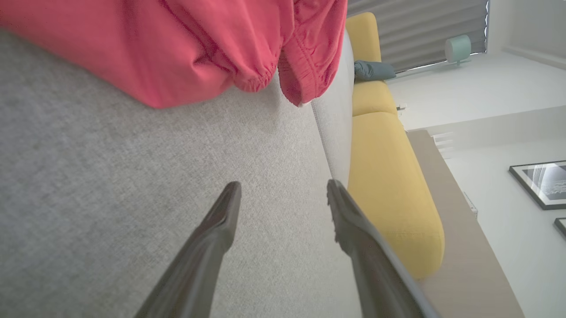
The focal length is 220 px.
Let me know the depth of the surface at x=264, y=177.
I'd estimate 19.8 centimeters.
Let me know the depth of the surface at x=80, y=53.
I'd estimate 7.7 centimeters.
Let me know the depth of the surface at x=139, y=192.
I'd estimate 10.6 centimeters.
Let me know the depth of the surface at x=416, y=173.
I'd estimate 97.3 centimeters.
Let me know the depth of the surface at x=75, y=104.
I'd estimate 8.6 centimeters.
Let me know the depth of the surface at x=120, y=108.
I'd estimate 10.0 centimeters.
